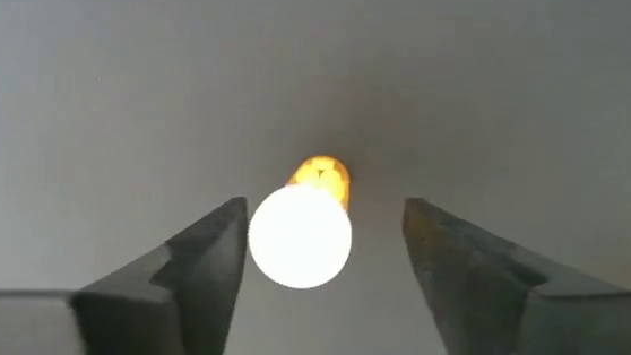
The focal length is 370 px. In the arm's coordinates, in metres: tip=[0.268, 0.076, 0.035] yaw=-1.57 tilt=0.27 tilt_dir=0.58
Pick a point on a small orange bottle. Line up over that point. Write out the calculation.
Small orange bottle: at (301, 230)
Going straight down, the gripper lands at: (328, 219)
Offset right in the image: about -0.006 m
Offset up in the image: about 0.001 m
Image right, in the arm's axes = (cos(yaw), sin(yaw)) = (cos(-1.57), sin(-1.57)) = (0.001, -1.000)
Image up, in the arm's axes = (-sin(yaw), cos(yaw)) = (1.000, 0.001)
Move = offset right * image right + offset up * image up = -0.006 * (0.001, -1.000) + 0.001 * (1.000, 0.001) = (0.001, 0.006) m
New position = tip + move = (0.268, 0.076) + (0.001, 0.006) = (0.269, 0.082) m
Length of the move = sqrt(0.001^2 + 0.006^2) = 0.006 m
Lined up to begin with (within 0.02 m)? 0.006 < 0.02, so yes
